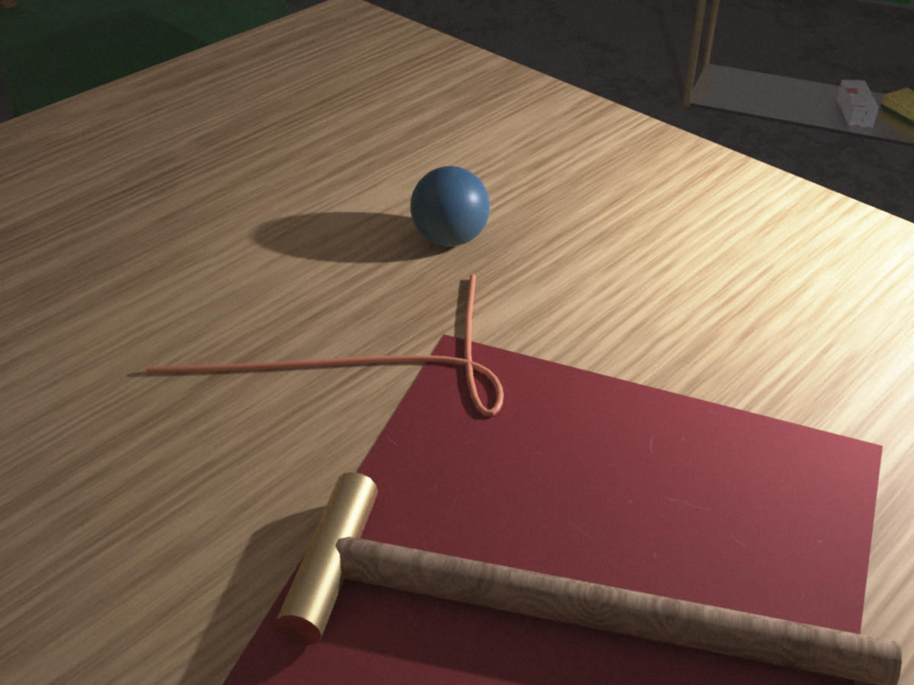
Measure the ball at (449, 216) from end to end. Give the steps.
Real size ≈ 6.5 cm
Opposite edges: (449, 166), (449, 246)
Size in pixels = 246 - 166 = 80 px
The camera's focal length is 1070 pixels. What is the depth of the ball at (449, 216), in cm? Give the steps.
Distance from the camera = focal length · real size / size in pixels = 1070 · 6.5 / 80 = 86.9 cm
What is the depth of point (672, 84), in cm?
251.5
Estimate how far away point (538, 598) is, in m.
0.604
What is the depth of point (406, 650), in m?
0.602
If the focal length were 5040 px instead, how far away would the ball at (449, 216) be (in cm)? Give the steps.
Distance from the camera = focal length · real size / size in pixels = 5040 · 6.5 / 80 = 409.5 cm
